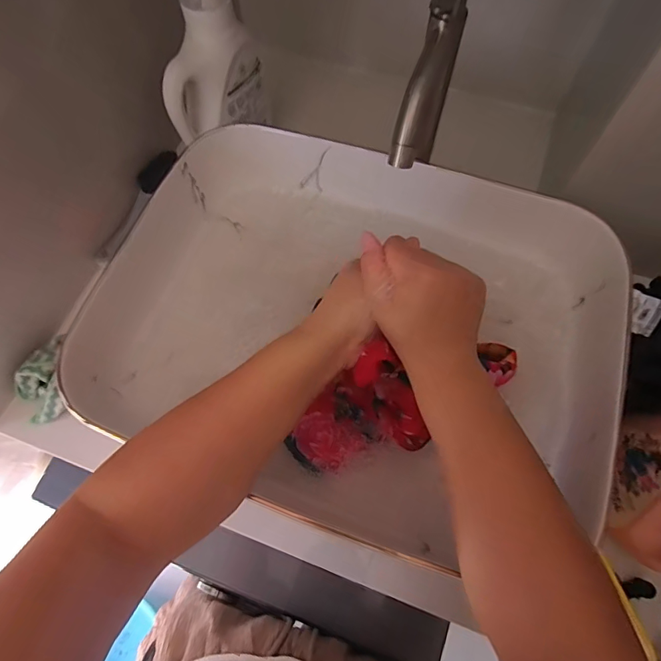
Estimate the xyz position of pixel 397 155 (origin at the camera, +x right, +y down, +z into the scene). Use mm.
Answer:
(58, -150, 380)

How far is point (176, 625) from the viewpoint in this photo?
1.697ft

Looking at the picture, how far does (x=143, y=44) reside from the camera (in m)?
0.642

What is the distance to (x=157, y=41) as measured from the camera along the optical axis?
66.0 centimetres

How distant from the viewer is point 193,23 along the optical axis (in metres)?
0.490

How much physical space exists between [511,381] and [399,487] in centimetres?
17.1

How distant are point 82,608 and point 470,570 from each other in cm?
25.5

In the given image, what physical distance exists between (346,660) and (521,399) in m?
0.347

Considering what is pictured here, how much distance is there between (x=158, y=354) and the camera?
49.0cm

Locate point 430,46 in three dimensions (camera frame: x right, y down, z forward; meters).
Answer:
(0.085, -0.241, 0.379)

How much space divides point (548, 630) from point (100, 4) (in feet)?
2.655

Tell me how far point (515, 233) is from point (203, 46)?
0.413 meters

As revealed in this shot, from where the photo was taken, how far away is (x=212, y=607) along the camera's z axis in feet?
1.728

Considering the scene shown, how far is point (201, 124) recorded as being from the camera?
56.2 centimetres

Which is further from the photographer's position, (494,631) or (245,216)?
(245,216)

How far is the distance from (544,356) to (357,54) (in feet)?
1.914

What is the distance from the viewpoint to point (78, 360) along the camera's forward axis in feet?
1.349

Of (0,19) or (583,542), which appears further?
(0,19)

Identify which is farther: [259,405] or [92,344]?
[92,344]

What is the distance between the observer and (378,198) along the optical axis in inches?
22.32

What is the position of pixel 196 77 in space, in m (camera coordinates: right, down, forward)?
(-0.157, -0.294, 0.513)

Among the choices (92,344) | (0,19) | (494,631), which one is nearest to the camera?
(494,631)

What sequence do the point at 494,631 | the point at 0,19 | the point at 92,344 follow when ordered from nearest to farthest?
the point at 494,631
the point at 92,344
the point at 0,19
